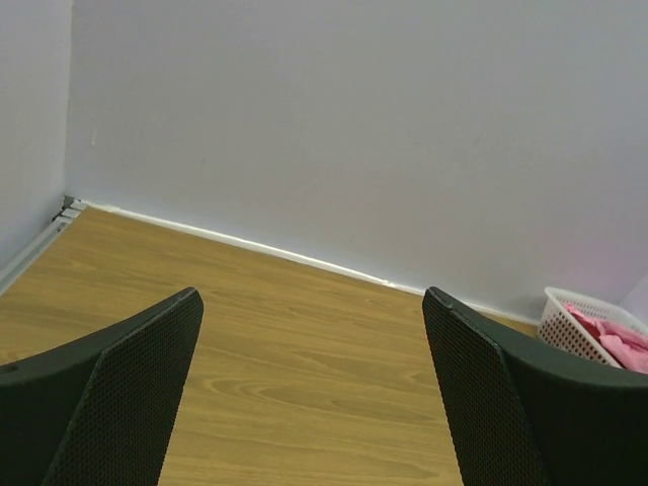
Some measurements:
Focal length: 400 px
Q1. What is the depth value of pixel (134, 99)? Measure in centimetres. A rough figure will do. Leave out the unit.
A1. 61

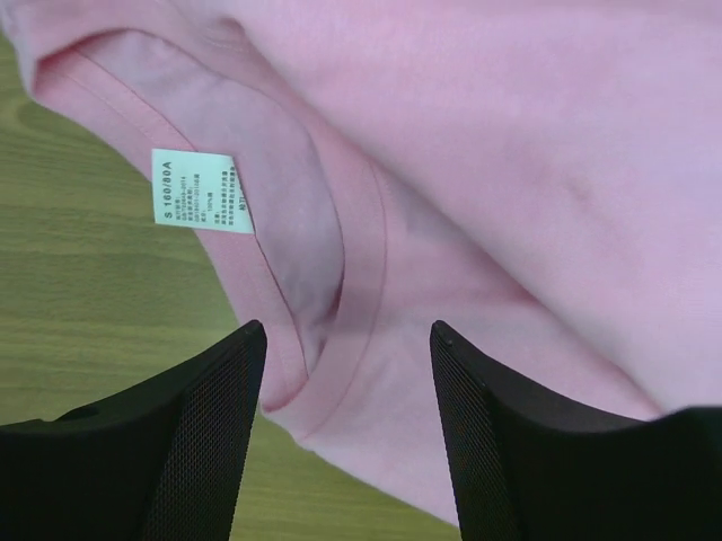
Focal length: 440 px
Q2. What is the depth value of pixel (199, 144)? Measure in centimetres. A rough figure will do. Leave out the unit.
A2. 18

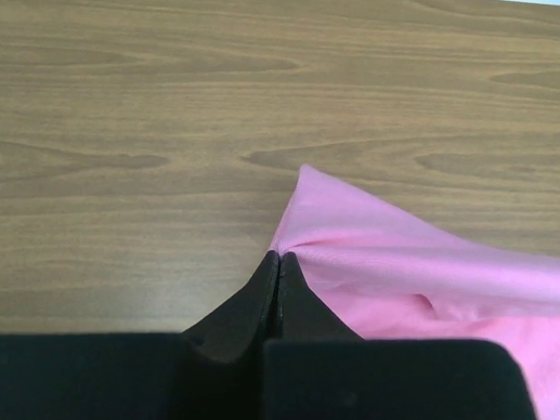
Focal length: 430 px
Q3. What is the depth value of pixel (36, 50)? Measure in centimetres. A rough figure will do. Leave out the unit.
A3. 30

